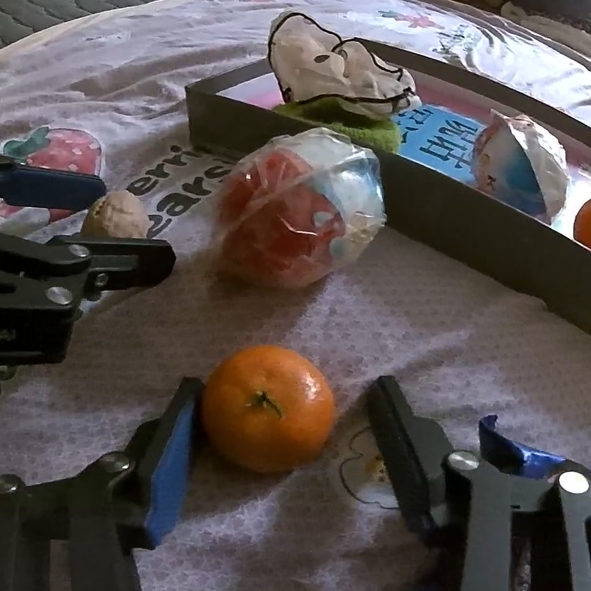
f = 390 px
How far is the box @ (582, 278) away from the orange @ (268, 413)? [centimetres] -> 14.1 cm
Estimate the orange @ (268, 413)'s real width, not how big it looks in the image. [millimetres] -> 36 mm
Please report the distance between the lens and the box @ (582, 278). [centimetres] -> 13.4 cm
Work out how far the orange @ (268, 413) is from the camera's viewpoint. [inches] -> 3.8 in
